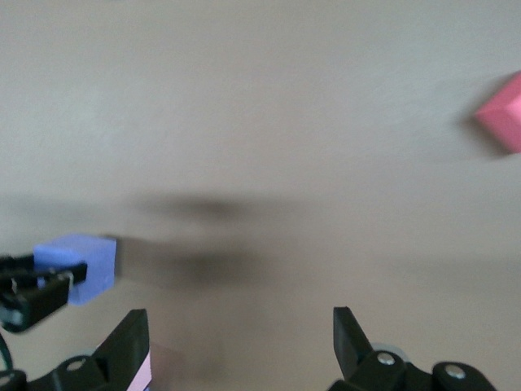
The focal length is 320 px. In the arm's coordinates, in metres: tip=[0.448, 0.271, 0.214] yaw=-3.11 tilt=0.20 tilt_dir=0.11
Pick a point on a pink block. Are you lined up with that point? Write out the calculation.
Pink block: pixel (500, 114)
Spot straight below the gripper: (288, 223)
Offset right in the picture ~ 0.201 m
Offset up in the picture ~ 0.115 m
Picture right, in the arm's axes = (cos(yaw), sin(yaw)) = (cos(-3.11), sin(-3.11)) = (-1.000, -0.032)
Picture up, in the arm's axes = (-sin(yaw), cos(yaw)) = (0.032, -1.000)
Move = offset right * picture right + offset up * picture up = 0.201 * (-1.000, -0.032) + 0.115 * (0.032, -1.000) = (-0.197, -0.121) m
New position = tip + move = (0.448, 0.271) + (-0.197, -0.121) = (0.251, 0.150) m
Length of the move = sqrt((-0.197)**2 + (-0.121)**2) = 0.231 m
Lined up (within 0.02 m)? 0.231 >= 0.02, so no
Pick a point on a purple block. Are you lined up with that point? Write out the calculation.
Purple block: pixel (69, 250)
Spot straight below the gripper: (288, 223)
Offset right in the picture ~ -0.232 m
Offset up in the picture ~ -0.021 m
Picture right, in the arm's axes = (cos(yaw), sin(yaw)) = (cos(-3.11), sin(-3.11)) = (-1.000, -0.032)
Picture up, in the arm's axes = (-sin(yaw), cos(yaw)) = (0.032, -1.000)
Move = offset right * picture right + offset up * picture up = -0.232 * (-1.000, -0.032) + (-0.021) * (0.032, -1.000) = (0.231, 0.028) m
New position = tip + move = (0.448, 0.271) + (0.231, 0.028) = (0.679, 0.299) m
Length of the move = sqrt(0.231**2 + 0.028**2) = 0.233 m
Lined up (within 0.02 m)? 0.233 >= 0.02, so no
